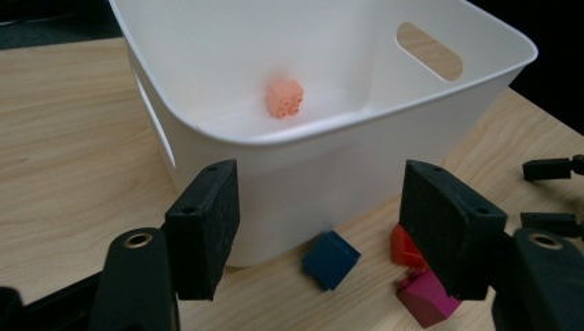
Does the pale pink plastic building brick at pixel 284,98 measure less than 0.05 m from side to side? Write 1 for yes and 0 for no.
1
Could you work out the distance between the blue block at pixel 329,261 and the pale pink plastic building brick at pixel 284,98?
17.1 cm
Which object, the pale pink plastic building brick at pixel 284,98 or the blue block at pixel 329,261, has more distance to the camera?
the pale pink plastic building brick
